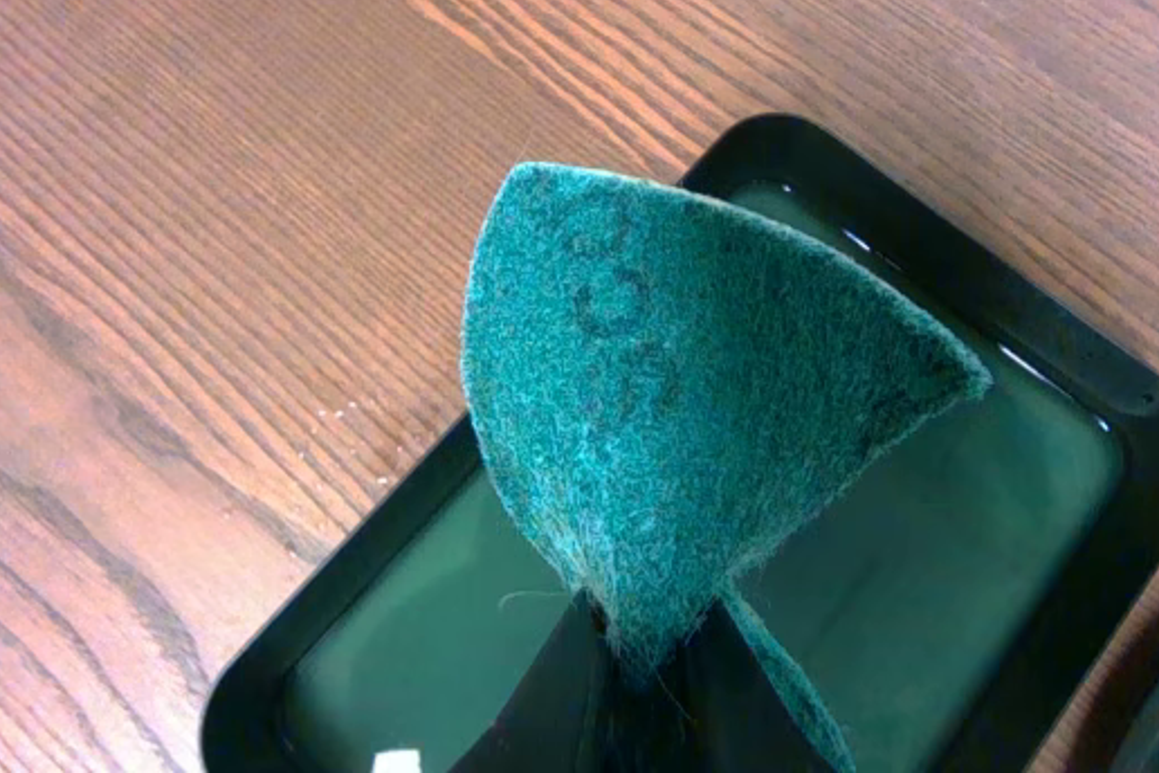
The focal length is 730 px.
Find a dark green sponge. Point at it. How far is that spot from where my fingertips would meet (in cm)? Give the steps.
Where the fingertips would meet: pixel (638, 628), depth ≈ 9.5 cm
Dark green sponge: pixel (701, 367), depth ≈ 8.6 cm
Forward = object depth − fingertip depth = 8.6 − 9.5 = -0.9 cm
Right of the fingertips ≈ 0.8 cm
Down from the fingertips ≈ -3.4 cm
Distance = √(forward² + right² + down²) = √((-0.9)² + 0.8² + (-3.4)²) = 3.6 cm
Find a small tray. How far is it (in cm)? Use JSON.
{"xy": [946, 594], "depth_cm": 24.6}
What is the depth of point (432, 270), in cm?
27.4
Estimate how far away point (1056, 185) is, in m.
0.289
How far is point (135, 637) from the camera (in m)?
0.240
